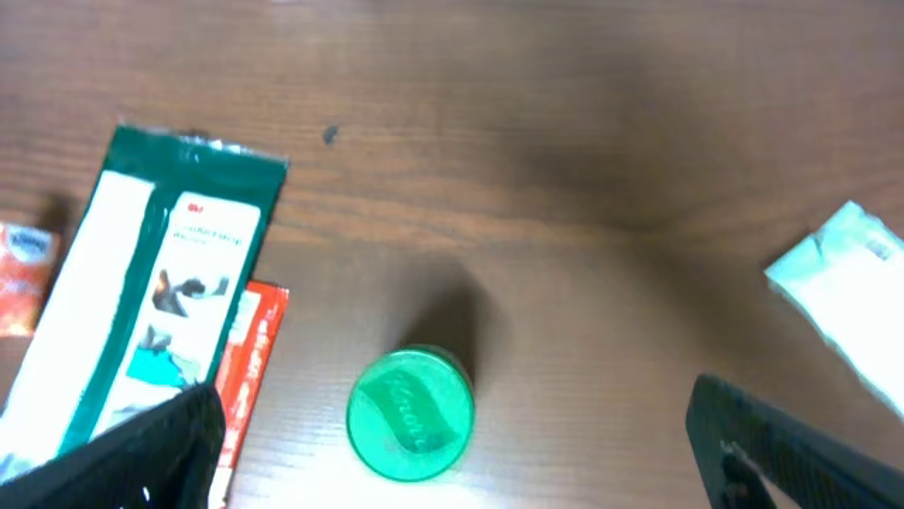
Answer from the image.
Query: To push the green lid at column 410, row 419 toward the mint pouch at column 139, row 311, should I put my hand on the right or left side of the green lid at column 410, row 419, as seen from the camera?
Result: right
Query: Would a person facing the camera need to reach to their left to get the mint pouch at column 139, row 311?
Result: no
